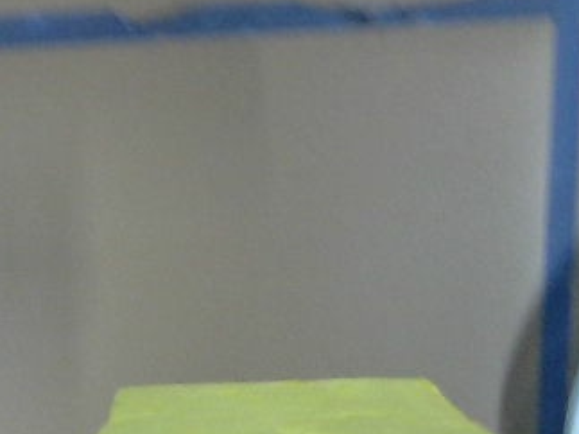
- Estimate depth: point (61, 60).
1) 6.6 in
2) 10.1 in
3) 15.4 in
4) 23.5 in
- 2
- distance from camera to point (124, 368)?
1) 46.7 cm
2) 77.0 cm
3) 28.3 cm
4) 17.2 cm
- 3
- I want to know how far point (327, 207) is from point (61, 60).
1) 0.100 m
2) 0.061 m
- 1
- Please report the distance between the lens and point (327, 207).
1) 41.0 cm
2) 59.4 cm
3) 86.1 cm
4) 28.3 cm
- 4
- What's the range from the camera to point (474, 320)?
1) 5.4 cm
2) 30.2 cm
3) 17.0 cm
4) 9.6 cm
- 2
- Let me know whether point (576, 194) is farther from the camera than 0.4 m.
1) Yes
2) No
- 2
